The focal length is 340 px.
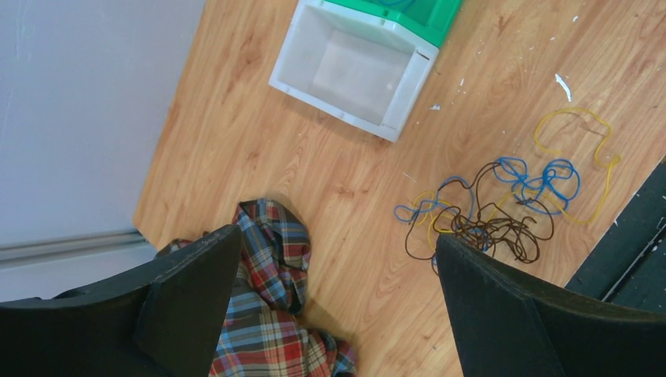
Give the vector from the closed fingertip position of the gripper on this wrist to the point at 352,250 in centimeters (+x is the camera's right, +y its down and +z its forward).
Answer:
(2.0, 6.6, 33.7)

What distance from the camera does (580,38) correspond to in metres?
0.35

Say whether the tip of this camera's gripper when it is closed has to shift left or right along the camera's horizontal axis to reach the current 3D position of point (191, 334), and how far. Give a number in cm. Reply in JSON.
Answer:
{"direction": "left", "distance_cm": 4.4}

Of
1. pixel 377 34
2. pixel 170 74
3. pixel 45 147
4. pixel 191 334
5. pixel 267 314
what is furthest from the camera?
pixel 170 74

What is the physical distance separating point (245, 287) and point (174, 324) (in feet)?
1.29

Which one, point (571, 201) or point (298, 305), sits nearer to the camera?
point (571, 201)

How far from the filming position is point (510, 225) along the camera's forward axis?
38.8 centimetres

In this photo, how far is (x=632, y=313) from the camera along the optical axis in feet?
0.21

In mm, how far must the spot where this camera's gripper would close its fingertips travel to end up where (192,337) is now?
70

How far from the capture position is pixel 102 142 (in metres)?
0.60

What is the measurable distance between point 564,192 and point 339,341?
33.9 cm

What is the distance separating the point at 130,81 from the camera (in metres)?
0.58

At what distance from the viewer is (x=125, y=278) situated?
0.08m

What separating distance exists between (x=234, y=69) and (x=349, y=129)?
0.25m

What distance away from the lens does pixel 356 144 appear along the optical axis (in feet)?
1.58

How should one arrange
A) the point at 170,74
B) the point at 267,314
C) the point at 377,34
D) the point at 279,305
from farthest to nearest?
1. the point at 170,74
2. the point at 279,305
3. the point at 267,314
4. the point at 377,34

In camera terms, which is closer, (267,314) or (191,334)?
(191,334)

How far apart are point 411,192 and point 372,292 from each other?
5.93 inches

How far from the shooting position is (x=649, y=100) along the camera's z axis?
1.083 ft

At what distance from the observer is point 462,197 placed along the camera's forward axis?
0.41 m

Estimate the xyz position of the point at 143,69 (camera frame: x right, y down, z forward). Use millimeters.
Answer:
(-345, -216, 591)

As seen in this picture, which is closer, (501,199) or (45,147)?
(501,199)

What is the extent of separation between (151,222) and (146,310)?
715mm

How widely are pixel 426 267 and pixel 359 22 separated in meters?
0.31

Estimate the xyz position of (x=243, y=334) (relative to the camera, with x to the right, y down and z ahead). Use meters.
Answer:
(-0.122, 0.181, 0.430)

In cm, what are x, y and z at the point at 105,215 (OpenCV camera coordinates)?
(-47.2, 4.7, 67.8)

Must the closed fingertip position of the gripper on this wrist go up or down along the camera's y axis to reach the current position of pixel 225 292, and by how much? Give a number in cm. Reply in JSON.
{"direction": "down", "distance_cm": 2.0}
